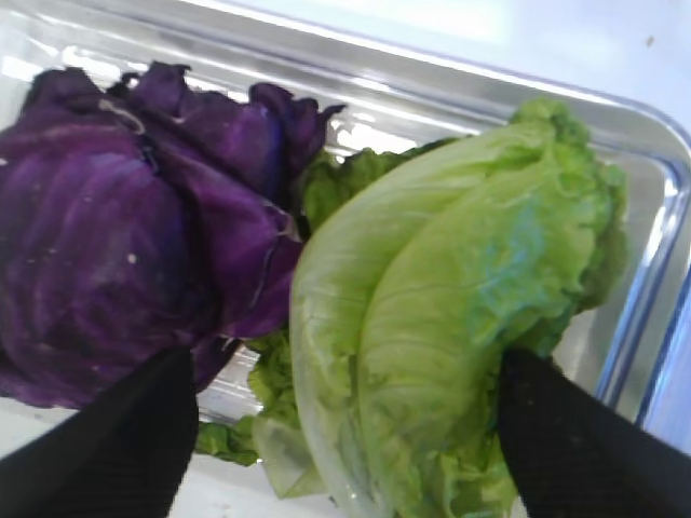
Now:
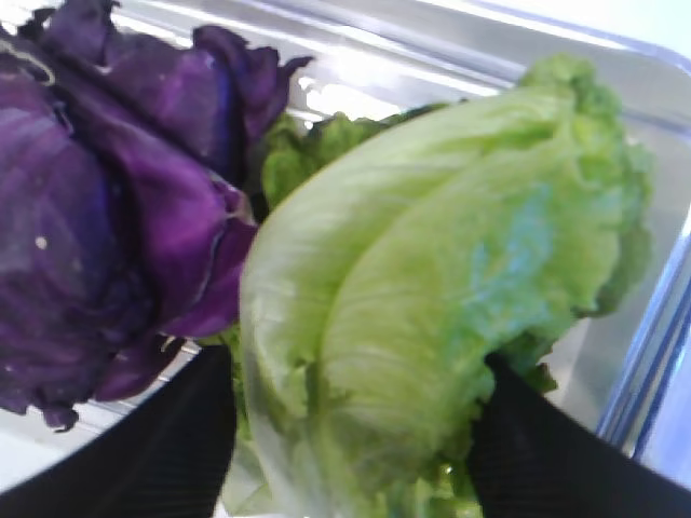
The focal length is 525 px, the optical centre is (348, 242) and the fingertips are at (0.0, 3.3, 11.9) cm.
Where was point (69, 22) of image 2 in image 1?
[151, 84]
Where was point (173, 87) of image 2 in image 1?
[234, 133]
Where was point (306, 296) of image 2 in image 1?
[347, 297]
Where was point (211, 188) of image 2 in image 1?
[264, 212]
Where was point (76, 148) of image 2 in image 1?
[159, 183]
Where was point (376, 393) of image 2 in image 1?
[409, 373]
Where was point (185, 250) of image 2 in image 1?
[243, 263]
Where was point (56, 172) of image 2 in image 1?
[144, 202]
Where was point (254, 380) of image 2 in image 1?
[303, 370]
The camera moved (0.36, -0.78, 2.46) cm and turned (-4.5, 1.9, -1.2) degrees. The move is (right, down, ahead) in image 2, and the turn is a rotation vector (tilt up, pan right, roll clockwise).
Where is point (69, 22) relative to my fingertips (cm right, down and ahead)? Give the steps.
Same point in image 1: (151, 84)
Lens distortion: small
Corrected for the turn = (151, 84) rotated by (4.5, -1.9, 1.2) degrees = (129, 31)
Parallax in x = 129 - 69 = 60 px
Pixels from centre = 129 - 348 = -219 px
Depth = (focal length * move right - pixels from centre * move ahead) / parallax = (525 * 0.36 - (-219) * 2.46) / 60 = (189 - (-538.74)) / 60 = 727.74 / 60 = 12.1 cm
Right of the camera = (x - centre x) * depth / focal length = (69 - 348) * 12.1 / 525 = -6.4 cm
Down from the camera = (y - centre y) * depth / focal length = (22 - 242) * 12.1 / 525 = -5.1 cm
Offset = (right, down, depth) - fingertips = (-6.4, -5.1, 12.1) - (0.0, 3.3, 11.9) = (-6.4, -8.4, 0.2) cm
Between the fingers? no
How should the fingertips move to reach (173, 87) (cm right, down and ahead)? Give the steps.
Same point in image 1: (234, 133)
Lens distortion: small
Corrected for the turn = (234, 133) rotated by (4.5, -1.9, 1.2) degrees = (216, 86)
Parallax in x = 216 - 173 = 43 px
Pixels from centre = 216 - 348 = -132 px
Depth = (focal length * move right - pixels from centre * move ahead) / parallax = (525 * 0.36 - (-132) * 2.46) / 43 = (189 - (-324.72)) / 43 = 513.72 / 43 = 11.9 cm
Right of the camera = (x - centre x) * depth / focal length = (173 - 348) * 11.9 / 525 = -4.0 cm
Down from the camera = (y - centre y) * depth / focal length = (87 - 242) * 11.9 / 525 = -3.5 cm
Offset = (right, down, depth) - fingertips = (-4.0, -3.5, 11.9) - (0.0, 3.3, 11.9) = (-4.0, -6.8, 0.0) cm
Between the fingers? no
